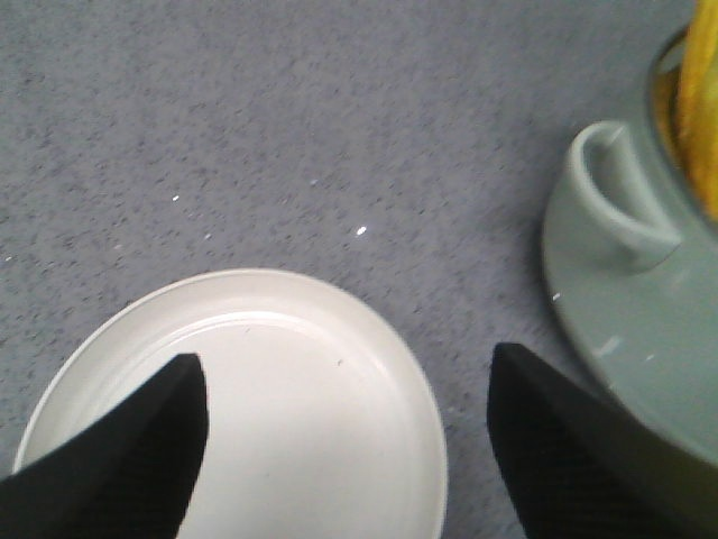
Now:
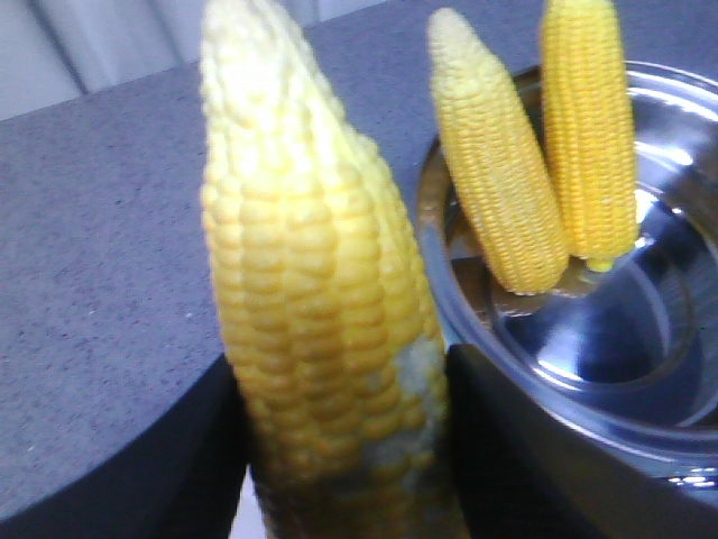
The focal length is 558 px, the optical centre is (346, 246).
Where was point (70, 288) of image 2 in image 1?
[205, 123]
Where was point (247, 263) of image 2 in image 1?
moved
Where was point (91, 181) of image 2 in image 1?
[249, 45]
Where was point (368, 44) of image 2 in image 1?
[542, 21]
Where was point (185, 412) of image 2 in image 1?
on the gripper
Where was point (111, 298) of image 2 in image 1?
[244, 144]
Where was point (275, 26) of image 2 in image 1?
out of view
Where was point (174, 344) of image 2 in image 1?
[297, 202]
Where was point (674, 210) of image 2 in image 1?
out of view
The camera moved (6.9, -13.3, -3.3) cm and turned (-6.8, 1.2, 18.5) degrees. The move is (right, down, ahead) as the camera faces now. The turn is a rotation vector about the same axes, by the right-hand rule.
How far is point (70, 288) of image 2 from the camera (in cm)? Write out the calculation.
Same point in image 1: (205, 123)
Lens distortion: small
Without the rotation = (205, 123) rotated by (6.8, -1.2, -18.5) degrees = (145, 107)
Parallax in y = 107 - 288 = -181 px
Pixels from centre = 107 - 246 = -139 px
Depth = (focal length * move down - pixels from centre * move ahead) / parallax = (558 * (-13.3) - (-139) * (-3.3)) / (-181) = (-7421.4 - 458.7) / (-181) = -7880.1 / (-181) = 43.5 cm
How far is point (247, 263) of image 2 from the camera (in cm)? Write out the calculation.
Same point in image 1: it moved, so can't triangulate
Estimated depth ~ 9.4 cm
